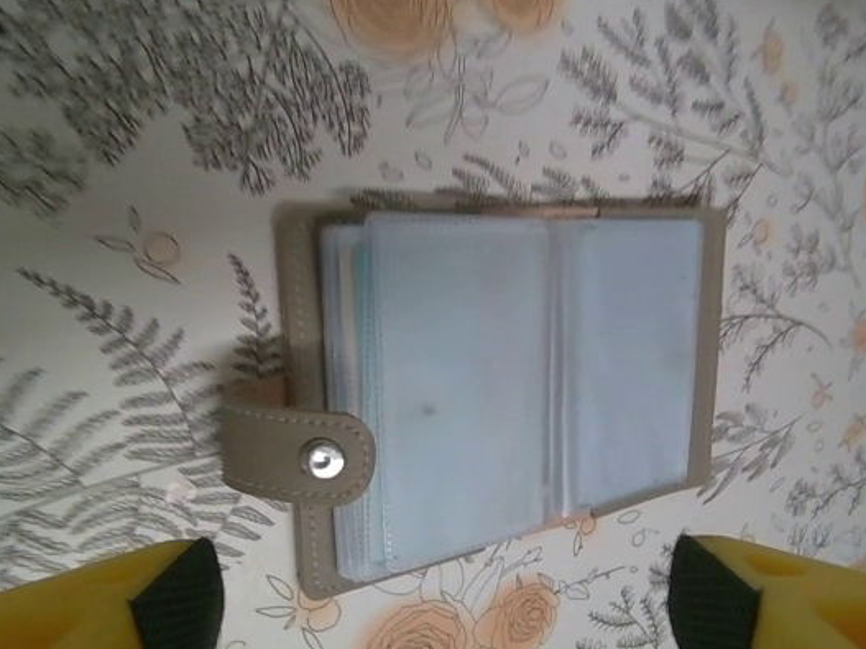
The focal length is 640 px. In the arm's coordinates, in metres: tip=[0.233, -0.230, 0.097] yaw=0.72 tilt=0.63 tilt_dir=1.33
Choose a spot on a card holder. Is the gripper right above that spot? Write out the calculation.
Card holder: at (510, 383)
Going straight down, the gripper lands at: (311, 466)
Gap right in the picture ≈ 0.067 m
Gap up in the picture ≈ 0.009 m
Picture right, in the arm's axes = (cos(yaw), sin(yaw)) = (cos(0.72), sin(0.72)) = (0.752, 0.659)
Picture up, in the arm's axes = (-sin(yaw), cos(yaw)) = (-0.659, 0.752)
Move = gap right × picture right + gap up × picture up = 0.067 × (0.752, 0.659) + 0.009 × (-0.659, 0.752) = (0.044, 0.051) m
New position = tip + move = (0.233, -0.230) + (0.044, 0.051) = (0.277, -0.179) m
Length of the move = √(0.044² + 0.051²) = 0.067 m
Lined up (within 0.02 m)? 0.067 ≥ 0.02, so no
